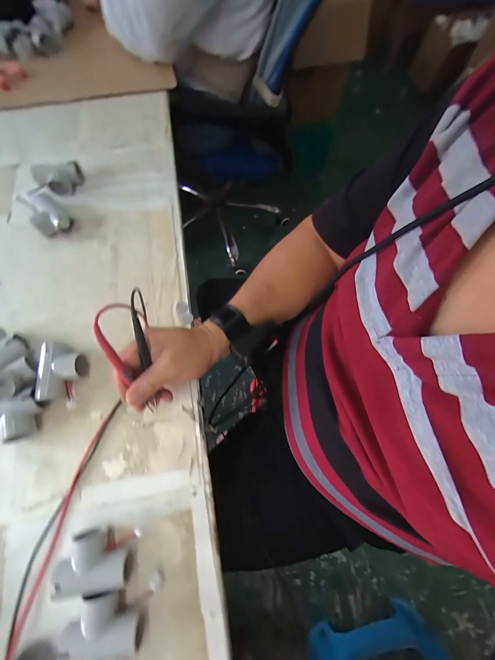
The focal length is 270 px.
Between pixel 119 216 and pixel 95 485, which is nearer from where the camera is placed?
pixel 95 485

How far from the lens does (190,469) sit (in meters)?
0.346

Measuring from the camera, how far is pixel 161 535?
32.0cm

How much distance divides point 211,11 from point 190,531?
0.966 meters

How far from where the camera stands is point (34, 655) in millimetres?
270

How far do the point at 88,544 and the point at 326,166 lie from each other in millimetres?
1622

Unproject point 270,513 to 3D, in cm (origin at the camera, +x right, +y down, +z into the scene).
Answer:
(3.8, 30.1, 44.4)

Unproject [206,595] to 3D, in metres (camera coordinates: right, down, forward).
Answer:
(-0.046, 0.300, 0.305)

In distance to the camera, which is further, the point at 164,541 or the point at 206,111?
the point at 206,111

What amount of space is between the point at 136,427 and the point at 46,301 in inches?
9.32

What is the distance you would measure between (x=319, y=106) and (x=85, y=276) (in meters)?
1.356

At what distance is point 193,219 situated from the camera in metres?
1.256

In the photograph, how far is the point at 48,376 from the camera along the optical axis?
356 mm

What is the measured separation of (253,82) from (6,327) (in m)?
0.806

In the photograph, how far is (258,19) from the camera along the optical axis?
63.6 centimetres

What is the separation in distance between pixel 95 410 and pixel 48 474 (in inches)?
3.51

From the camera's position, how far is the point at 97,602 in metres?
0.276

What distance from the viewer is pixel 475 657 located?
2.777 ft

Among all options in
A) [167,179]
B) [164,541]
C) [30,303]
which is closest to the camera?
[164,541]

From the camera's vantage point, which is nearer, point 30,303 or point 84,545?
point 84,545

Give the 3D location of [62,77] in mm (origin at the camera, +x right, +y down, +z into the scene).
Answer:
(-394, -538, 574)

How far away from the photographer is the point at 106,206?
0.479 metres

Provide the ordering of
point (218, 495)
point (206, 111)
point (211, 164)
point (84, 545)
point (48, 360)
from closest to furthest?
point (84, 545) → point (48, 360) → point (218, 495) → point (206, 111) → point (211, 164)
